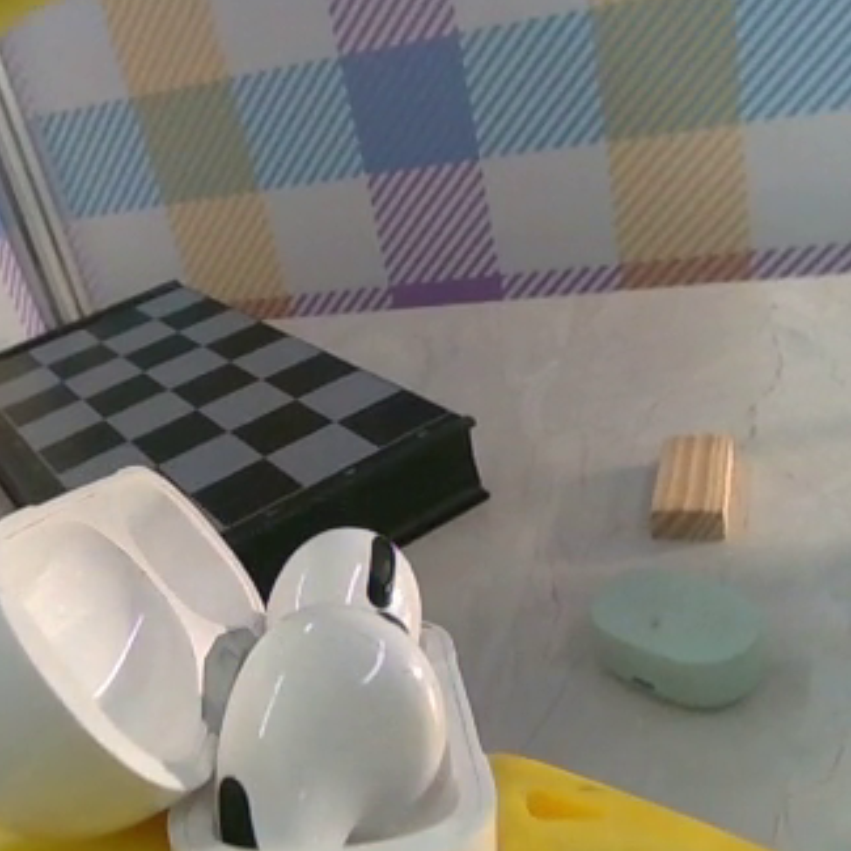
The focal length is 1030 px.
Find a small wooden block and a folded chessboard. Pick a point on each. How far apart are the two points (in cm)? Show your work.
Small wooden block: at (692, 483), depth ≈ 43.0 cm
Folded chessboard: at (216, 438), depth ≈ 51.3 cm
Gap in the image plane ≈ 21.0 cm
Depth gap = 51.3 - 43.0 = 8.3 cm
Distance = √(gap in the image plane² + depth gap²) = √(21.0² + 8.3²) = 22.6 cm
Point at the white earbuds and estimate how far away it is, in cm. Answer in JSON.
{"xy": [328, 734], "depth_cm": 6.2}
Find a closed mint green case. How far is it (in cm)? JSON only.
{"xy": [674, 640], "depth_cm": 33.9}
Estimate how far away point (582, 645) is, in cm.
38.3
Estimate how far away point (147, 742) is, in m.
0.06
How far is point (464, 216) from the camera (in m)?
0.76
